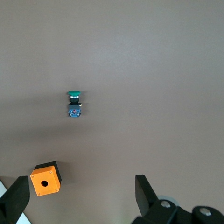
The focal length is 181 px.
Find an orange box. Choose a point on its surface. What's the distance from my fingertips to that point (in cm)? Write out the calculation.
Where the fingertips would meet: pixel (82, 178), depth ≈ 16.4 cm
Orange box: pixel (45, 179), depth ≈ 56.5 cm
Ahead = object depth - fingertip depth = 56.5 - 16.4 = 40.1 cm
Right of the fingertips ≈ -14.1 cm
Down from the fingertips ≈ 15.0 cm
Total distance = √(ahead² + right² + down²) = √(40.1² + (-14.1)² + 15.0²) = 45.1 cm
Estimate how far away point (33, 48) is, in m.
0.535
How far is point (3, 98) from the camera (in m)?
0.567
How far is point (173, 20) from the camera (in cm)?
52.4
